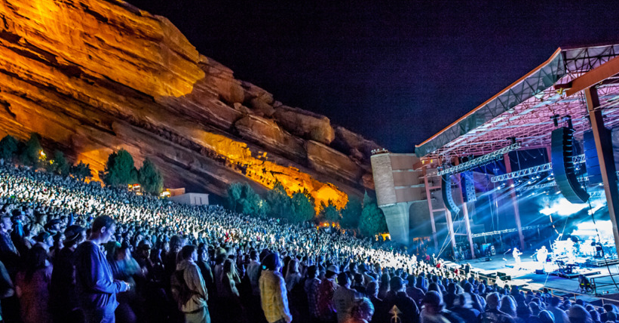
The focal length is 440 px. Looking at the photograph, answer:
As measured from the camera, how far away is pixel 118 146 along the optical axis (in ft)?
143

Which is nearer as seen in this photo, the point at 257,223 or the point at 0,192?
the point at 0,192

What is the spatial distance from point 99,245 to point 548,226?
28188 millimetres

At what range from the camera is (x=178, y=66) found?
45.5 metres

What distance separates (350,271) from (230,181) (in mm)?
37711

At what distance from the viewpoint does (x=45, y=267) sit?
4018mm

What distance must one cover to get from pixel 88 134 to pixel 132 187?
32.8 ft

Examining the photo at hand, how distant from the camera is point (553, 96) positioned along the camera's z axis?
1520 centimetres

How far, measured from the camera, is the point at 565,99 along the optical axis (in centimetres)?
1597

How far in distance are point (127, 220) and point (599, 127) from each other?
16.7 metres

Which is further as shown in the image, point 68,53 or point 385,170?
point 68,53

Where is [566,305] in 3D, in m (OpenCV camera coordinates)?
(3.98, 2.22, 6.94)

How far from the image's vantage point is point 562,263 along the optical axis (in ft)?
55.0

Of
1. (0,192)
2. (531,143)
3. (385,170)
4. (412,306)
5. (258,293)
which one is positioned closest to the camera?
(412,306)

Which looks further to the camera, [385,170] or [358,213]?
[358,213]

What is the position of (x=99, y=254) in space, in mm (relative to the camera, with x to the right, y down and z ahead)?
(-1683, 743, 3538)

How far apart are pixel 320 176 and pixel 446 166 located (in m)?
21.5

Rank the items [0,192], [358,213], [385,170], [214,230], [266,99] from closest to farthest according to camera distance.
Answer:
1. [0,192]
2. [214,230]
3. [385,170]
4. [358,213]
5. [266,99]

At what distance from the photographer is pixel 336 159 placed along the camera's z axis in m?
46.7

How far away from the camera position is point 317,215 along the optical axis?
146 feet

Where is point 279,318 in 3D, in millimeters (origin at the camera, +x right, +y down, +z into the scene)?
(-322, 1668, 4738)

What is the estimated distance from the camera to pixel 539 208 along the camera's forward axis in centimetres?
2876

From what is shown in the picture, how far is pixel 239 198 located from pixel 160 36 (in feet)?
60.1
